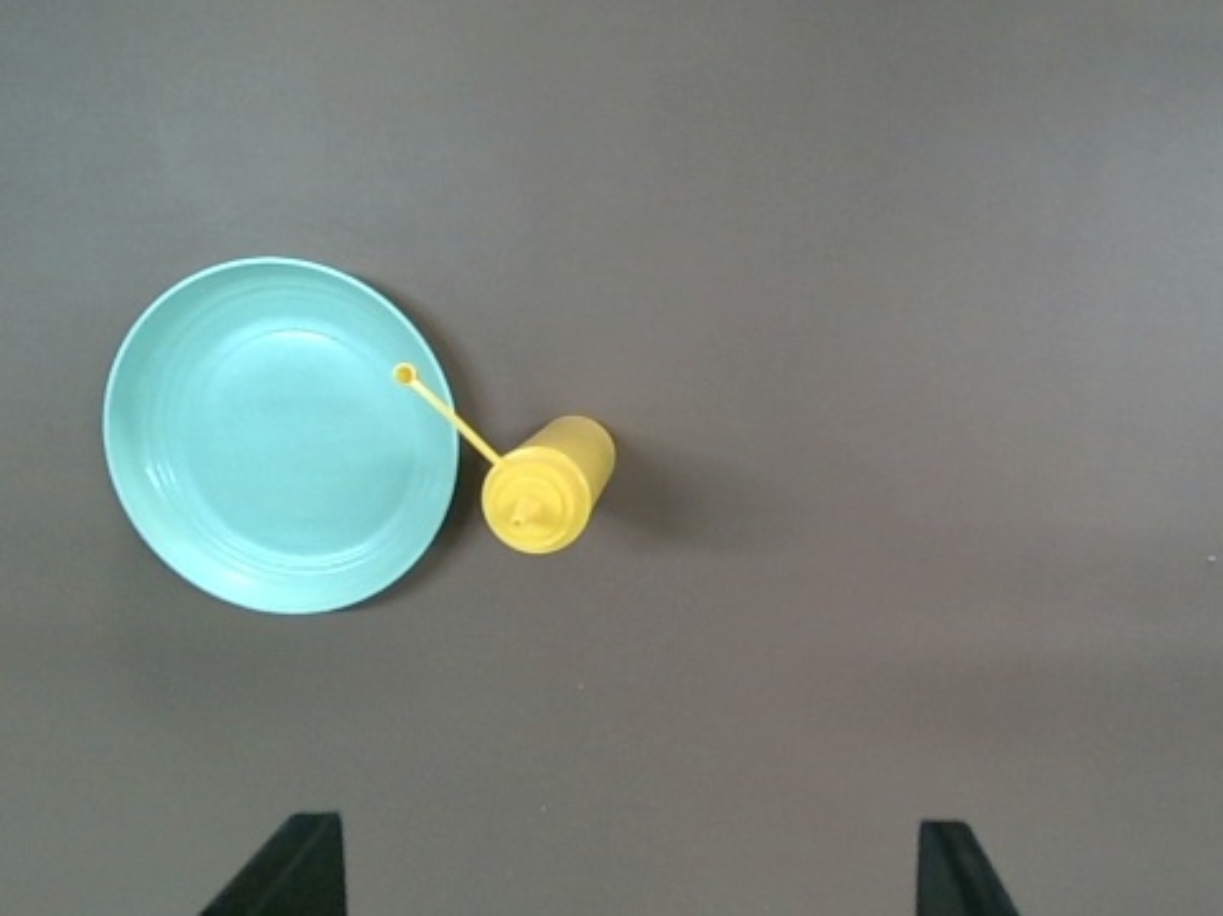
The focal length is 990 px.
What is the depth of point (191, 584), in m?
0.582
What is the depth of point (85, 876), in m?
0.612
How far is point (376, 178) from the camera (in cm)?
54.3
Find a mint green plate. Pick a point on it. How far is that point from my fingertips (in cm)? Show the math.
Where the fingertips would meet: pixel (639, 841), depth ≈ 16.4 cm
Mint green plate: pixel (282, 473), depth ≈ 56.4 cm
Forward = object depth - fingertip depth = 56.4 - 16.4 = 40.0 cm
Right of the fingertips ≈ -23.2 cm
Down from the fingertips ≈ -6.6 cm
Total distance = sqrt(forward^2 + right^2 + down^2) = sqrt(40.0^2 + (-23.2)^2 + (-6.6)^2) = 46.7 cm
